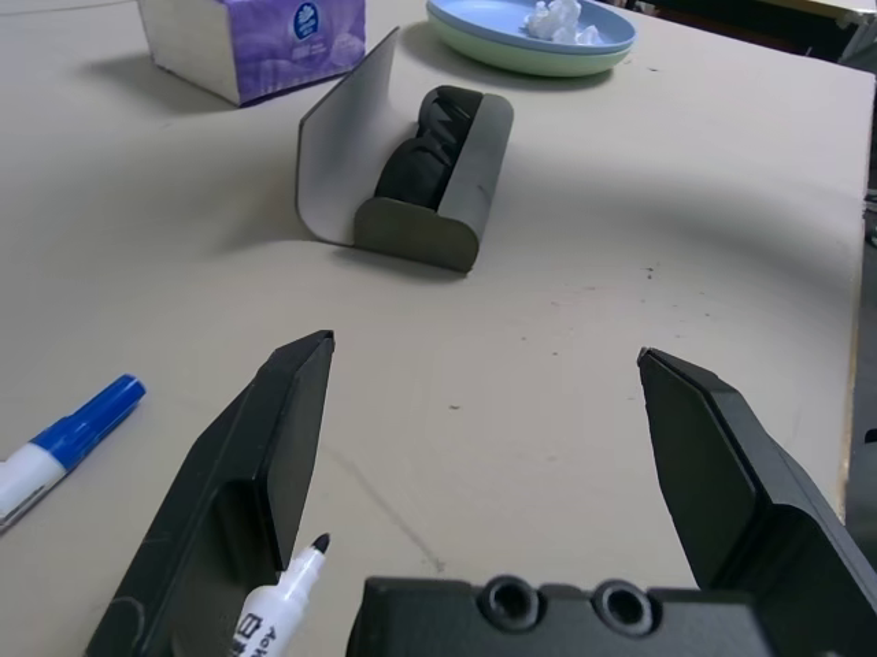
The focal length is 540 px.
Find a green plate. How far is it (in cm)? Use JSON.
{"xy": [535, 62], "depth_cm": 44.8}
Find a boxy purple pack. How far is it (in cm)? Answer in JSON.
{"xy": [248, 51], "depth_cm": 33.3}
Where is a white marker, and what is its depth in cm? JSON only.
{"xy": [272, 612], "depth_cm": 14.0}
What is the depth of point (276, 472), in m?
0.082
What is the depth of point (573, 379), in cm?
22.6
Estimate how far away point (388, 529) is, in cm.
17.2
